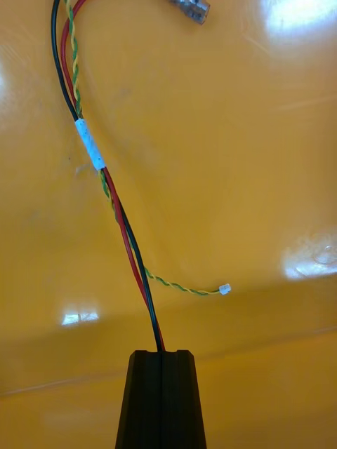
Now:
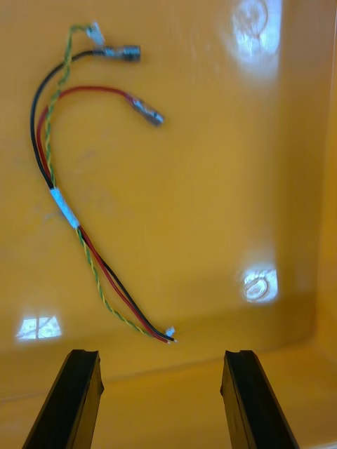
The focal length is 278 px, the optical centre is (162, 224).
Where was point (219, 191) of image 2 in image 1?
[283, 124]
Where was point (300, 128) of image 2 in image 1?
out of view
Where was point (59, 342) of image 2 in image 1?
[102, 320]
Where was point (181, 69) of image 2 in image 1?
out of view
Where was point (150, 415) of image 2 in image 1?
[212, 402]
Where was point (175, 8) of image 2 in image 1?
out of view
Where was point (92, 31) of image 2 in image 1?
out of view
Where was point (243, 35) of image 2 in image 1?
out of view
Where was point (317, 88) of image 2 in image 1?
out of view
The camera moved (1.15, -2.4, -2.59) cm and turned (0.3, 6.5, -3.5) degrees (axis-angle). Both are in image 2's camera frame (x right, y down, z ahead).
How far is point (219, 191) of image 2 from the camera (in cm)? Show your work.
Same point in image 1: (283, 124)
Lens distortion: small
Without the rotation = (283, 124) rotated by (-0.3, -6.5, 3.5) degrees = (252, 136)
Shift in y = 136 − 191 = -55 px
Pixels from centre = 136 − 224 = -88 px
Depth = (focal length × move down − pixels from centre × move ahead) ÷ shift = (278 × (-2.4) − (-88) × (-2.59)) ÷ (-55) = (-667.2 − 227.92) ÷ (-55) = -895.12 ÷ (-55) = 16.3 cm
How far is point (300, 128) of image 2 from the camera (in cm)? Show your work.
Same point in image 1: out of view, so can't triangulate
Depth ≈ 15.7 cm
